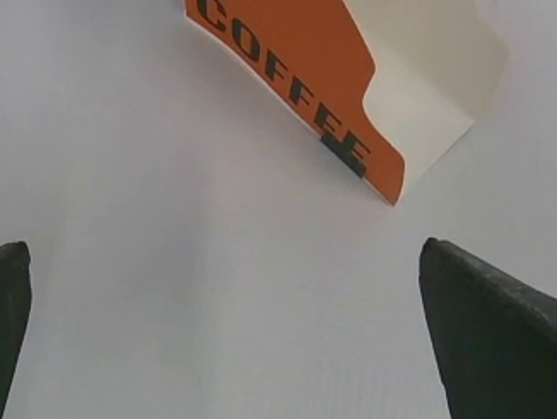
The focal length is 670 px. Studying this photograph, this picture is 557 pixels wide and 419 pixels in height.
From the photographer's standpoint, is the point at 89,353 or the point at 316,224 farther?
the point at 316,224

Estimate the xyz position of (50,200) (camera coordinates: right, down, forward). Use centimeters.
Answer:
(-9.2, -0.4, 26.4)

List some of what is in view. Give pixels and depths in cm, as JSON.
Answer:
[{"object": "filter box", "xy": [269, 19], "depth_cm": 23.9}]

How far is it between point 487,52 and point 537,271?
99 millimetres

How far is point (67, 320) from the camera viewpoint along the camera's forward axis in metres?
0.252

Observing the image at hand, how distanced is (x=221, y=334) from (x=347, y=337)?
4.8cm

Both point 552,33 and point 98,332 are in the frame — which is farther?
point 552,33

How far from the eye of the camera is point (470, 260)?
0.135 meters

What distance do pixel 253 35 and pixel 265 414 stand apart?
0.144 m

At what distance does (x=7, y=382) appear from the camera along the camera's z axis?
134mm

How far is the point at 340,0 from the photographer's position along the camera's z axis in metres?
0.194

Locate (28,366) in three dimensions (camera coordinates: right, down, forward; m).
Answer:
(-0.093, 0.058, 0.246)

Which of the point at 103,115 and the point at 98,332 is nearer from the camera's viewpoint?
the point at 98,332

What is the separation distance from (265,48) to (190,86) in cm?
4.2

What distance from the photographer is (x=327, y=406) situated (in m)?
0.252

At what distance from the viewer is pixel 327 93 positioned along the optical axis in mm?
246

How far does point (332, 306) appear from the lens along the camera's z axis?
26.2cm

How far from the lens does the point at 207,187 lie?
0.891 ft
